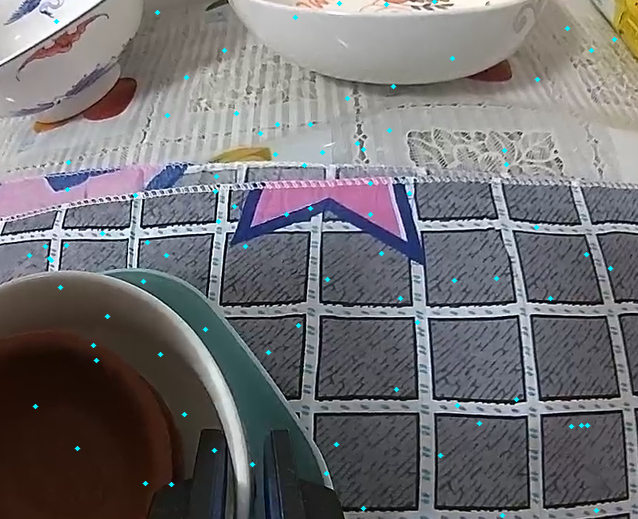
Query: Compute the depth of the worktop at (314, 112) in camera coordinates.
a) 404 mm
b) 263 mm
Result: b
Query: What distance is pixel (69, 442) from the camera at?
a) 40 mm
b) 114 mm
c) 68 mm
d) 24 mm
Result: b
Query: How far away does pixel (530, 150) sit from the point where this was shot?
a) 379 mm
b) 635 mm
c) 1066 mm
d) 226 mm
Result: d
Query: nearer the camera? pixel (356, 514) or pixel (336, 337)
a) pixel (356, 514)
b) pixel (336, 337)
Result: a
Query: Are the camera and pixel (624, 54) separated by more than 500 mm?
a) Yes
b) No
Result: b
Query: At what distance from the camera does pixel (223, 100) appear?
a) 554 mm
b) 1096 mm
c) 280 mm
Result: c
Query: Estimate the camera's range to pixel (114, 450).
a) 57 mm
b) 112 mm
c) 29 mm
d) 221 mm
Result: b
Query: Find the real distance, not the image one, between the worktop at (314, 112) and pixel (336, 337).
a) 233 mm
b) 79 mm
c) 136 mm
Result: c
